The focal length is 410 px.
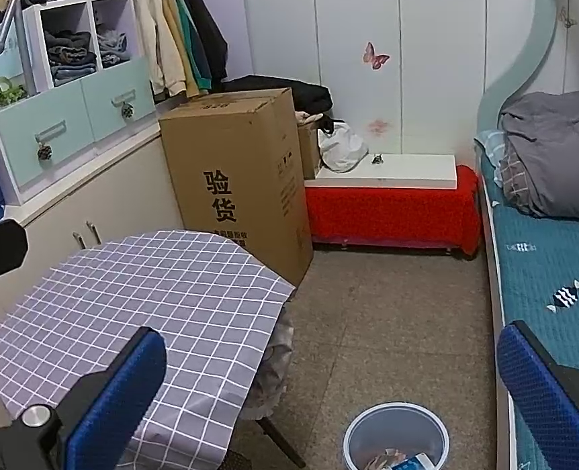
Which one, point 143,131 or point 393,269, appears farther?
point 393,269

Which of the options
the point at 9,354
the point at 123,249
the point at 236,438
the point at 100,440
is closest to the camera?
the point at 100,440

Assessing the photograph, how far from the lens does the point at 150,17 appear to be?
144.8 cm

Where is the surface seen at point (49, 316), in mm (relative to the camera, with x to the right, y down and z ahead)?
(-485, 168, 723)

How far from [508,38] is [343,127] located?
0.892m

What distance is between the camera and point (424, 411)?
2.981 feet

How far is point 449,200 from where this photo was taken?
166.6cm

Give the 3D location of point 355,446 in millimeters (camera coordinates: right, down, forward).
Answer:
(155, 538, 941)

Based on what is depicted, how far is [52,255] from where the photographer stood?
1.110 metres

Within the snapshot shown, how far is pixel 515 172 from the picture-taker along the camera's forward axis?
4.146 feet

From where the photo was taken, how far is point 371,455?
3.288 feet

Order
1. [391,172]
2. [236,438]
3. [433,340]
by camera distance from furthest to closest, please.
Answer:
[391,172] → [433,340] → [236,438]

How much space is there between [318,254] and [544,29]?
5.005ft

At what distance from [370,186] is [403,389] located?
2.950 feet

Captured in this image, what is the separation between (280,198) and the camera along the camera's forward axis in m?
1.573

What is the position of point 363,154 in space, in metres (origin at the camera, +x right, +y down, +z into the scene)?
(0.359, -0.392, 1.975)

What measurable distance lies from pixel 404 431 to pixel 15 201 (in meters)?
1.308

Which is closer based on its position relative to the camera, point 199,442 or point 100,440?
point 100,440

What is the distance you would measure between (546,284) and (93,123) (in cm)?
154.3

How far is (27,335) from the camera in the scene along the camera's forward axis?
676 millimetres

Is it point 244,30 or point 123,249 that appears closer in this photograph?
point 123,249

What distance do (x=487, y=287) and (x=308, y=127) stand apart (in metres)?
1.048

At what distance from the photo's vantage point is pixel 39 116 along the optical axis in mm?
1102
